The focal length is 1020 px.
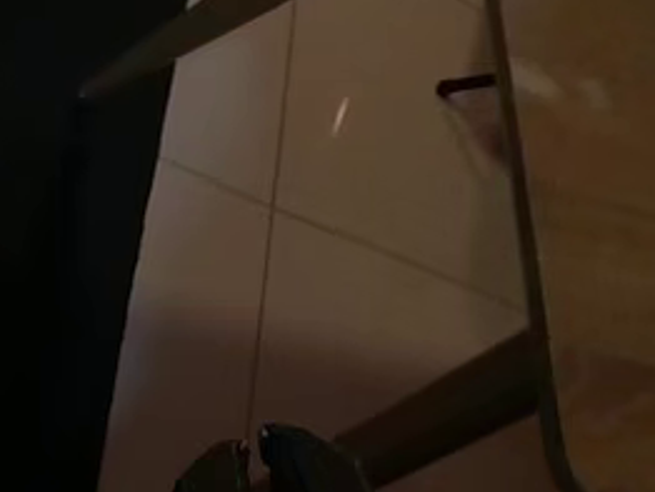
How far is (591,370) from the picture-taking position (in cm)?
40.7

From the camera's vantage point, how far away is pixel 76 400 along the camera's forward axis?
983mm

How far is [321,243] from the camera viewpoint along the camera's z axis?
1233 mm

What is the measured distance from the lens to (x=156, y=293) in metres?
1.087

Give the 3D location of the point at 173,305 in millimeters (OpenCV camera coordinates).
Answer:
(-169, 66, 1096)

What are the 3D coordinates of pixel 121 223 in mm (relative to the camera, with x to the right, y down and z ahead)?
(-217, -24, 1047)

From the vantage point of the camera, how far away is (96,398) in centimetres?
99.1

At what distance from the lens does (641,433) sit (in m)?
0.411

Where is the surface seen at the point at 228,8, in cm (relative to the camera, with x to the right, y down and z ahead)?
(-8.3, -19.6, 84.1)

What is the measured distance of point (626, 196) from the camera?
1.529 ft

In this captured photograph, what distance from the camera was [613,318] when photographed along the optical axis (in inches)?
16.90

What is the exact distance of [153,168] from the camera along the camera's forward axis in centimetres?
110.6
